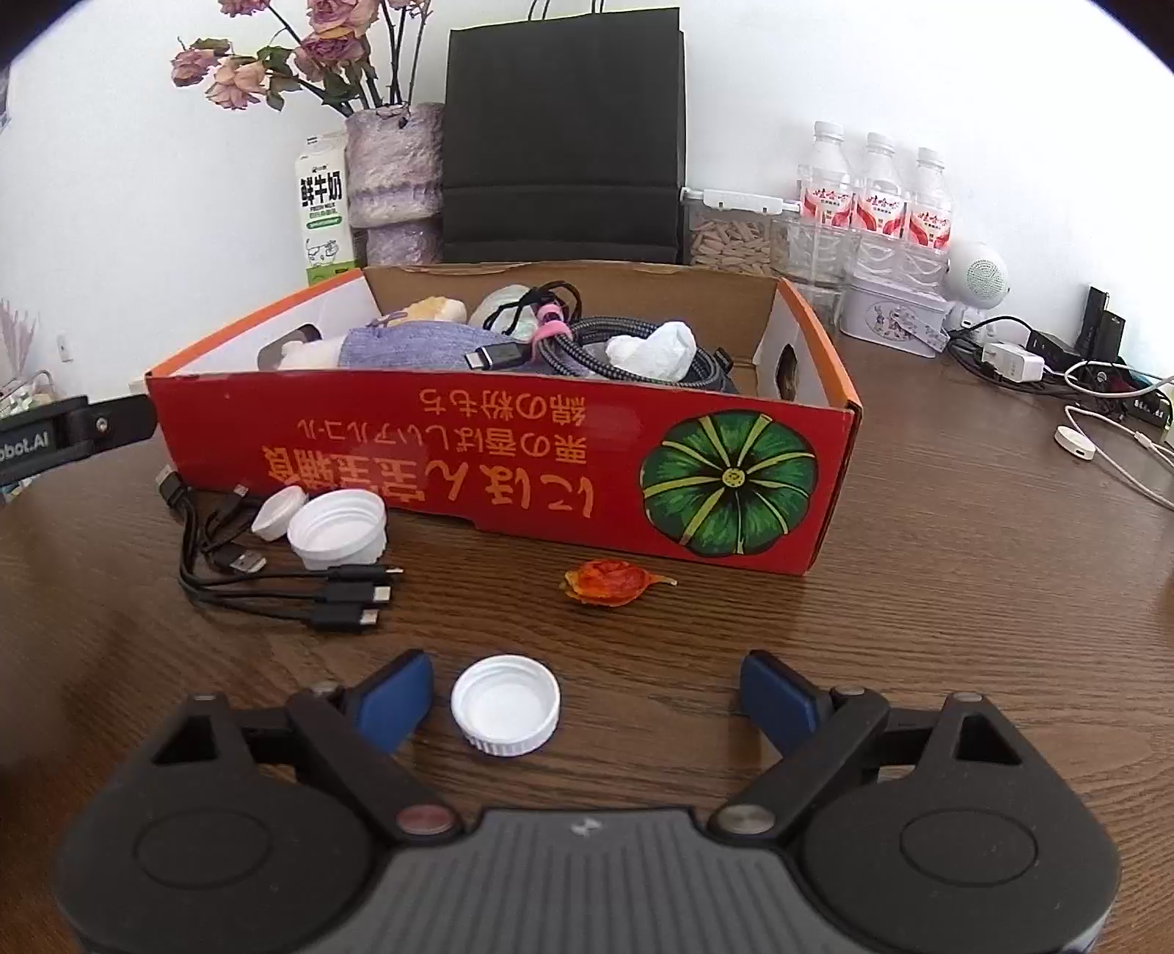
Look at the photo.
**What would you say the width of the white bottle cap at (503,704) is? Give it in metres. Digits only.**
0.031

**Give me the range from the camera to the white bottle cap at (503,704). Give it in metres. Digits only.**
0.149

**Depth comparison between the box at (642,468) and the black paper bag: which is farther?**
black paper bag

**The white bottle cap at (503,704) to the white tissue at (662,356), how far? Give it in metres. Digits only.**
0.155

